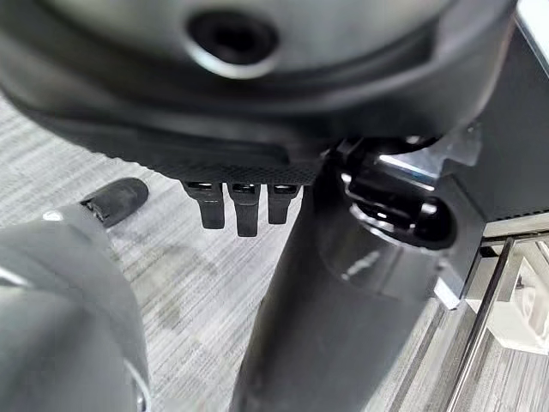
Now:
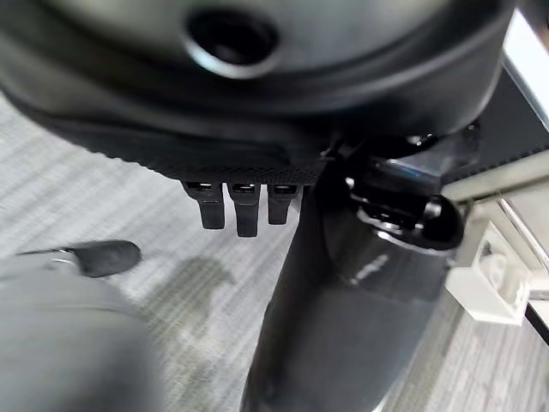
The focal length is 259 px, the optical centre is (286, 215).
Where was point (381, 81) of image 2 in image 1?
on the gripper
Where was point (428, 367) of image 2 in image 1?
[462, 393]
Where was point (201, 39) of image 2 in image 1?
on the gripper
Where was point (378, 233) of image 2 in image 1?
moved
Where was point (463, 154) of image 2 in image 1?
on the gripper
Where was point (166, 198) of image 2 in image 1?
hidden
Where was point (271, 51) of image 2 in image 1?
on the gripper
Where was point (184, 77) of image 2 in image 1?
on the gripper
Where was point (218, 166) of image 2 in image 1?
on the gripper
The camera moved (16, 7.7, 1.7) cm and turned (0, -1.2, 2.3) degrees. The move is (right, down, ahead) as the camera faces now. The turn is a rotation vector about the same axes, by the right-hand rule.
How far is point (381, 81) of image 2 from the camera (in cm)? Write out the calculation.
In image 1: it moves with the camera, so can't triangulate
Depth by eye ~ 5.2 cm
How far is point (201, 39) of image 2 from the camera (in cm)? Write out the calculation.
In image 1: it moves with the camera, so can't triangulate
Depth by eye ~ 4.8 cm
